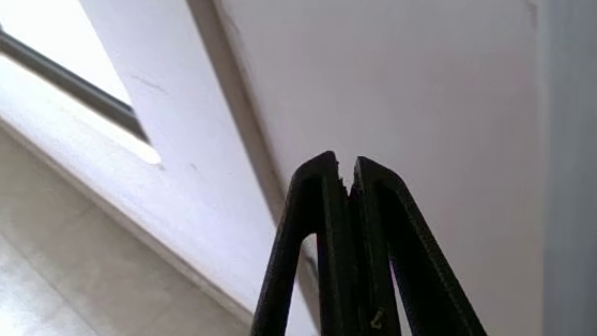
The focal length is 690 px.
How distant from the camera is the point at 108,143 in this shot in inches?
68.65

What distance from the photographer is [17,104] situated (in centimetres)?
239.4

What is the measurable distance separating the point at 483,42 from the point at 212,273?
4.226 ft

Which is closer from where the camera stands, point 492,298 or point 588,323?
point 588,323

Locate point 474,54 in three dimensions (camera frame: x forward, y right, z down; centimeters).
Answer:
(65.7, 16.4, -10.5)

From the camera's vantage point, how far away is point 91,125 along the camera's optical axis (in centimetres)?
176.5

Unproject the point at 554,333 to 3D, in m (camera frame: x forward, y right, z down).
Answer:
(0.422, 0.155, 0.100)

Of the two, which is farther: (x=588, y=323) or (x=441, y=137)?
(x=441, y=137)

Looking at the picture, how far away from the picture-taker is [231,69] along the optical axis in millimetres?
1048

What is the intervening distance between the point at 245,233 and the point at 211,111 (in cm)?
34.8

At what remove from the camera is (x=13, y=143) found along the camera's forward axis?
277.9 centimetres

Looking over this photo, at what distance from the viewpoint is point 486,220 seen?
80.1 cm

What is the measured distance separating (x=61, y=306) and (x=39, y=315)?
0.074 metres

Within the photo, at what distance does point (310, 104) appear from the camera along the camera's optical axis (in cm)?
95.3

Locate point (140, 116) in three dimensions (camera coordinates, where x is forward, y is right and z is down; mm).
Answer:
(1427, -317, -104)

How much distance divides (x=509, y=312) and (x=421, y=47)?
381 millimetres

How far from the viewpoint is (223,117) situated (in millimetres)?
1110

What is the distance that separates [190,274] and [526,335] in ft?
4.061

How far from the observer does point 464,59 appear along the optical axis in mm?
672

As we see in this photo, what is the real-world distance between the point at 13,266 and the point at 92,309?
0.407 meters
